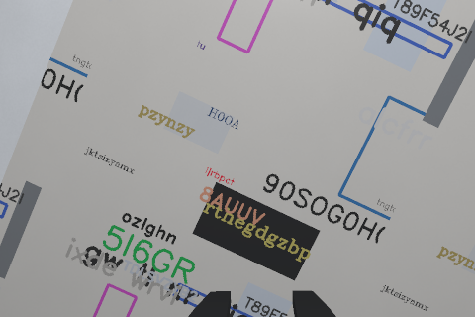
The end effector reaches the sheet of paper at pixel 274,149 with its fingertips after moving 1 centimetre to the right, 4 centimetres up and 4 centimetres forward.
Ignoring sideways offset, pixel 260,241 is ahead of the fingertips along the gripper's axis by 4 centimetres.
To line the gripper up with pixel 422,228, it should move 7 centimetres to the right and 1 centimetre up.
The depth at pixel 422,228 is 15 centimetres.
